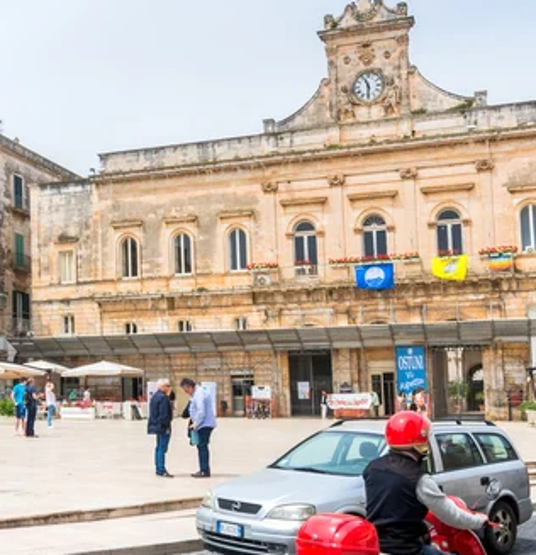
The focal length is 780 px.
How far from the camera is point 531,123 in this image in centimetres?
3594

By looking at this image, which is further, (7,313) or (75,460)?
(7,313)

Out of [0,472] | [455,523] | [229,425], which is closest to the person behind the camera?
[455,523]

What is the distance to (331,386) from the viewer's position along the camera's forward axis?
3664 cm

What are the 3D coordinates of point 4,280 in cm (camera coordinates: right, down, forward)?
(-1503, 29, 4576)

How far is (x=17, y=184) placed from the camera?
157ft

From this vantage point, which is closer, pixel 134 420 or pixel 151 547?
pixel 151 547

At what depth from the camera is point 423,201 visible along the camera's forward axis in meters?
37.1

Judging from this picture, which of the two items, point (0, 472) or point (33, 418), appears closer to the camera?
point (0, 472)

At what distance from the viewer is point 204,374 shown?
38395mm

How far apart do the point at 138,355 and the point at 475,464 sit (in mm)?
32120

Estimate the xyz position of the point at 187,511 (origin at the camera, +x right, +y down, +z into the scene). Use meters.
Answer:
(-1.17, 3.39, 11.10)

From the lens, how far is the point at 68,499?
11172mm

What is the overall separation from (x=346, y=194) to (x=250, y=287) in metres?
6.49

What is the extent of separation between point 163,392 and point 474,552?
967 cm

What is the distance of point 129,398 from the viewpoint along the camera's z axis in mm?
39957

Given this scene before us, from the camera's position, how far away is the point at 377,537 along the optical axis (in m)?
3.99

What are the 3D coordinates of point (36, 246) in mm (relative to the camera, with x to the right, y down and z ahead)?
(-12216, -1523, 42508)

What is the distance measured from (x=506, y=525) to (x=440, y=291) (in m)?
28.0

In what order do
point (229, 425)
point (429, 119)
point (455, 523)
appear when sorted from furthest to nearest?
point (429, 119)
point (229, 425)
point (455, 523)

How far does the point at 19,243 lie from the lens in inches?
1866

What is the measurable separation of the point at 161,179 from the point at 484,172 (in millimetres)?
16104

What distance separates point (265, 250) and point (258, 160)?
14.5 ft
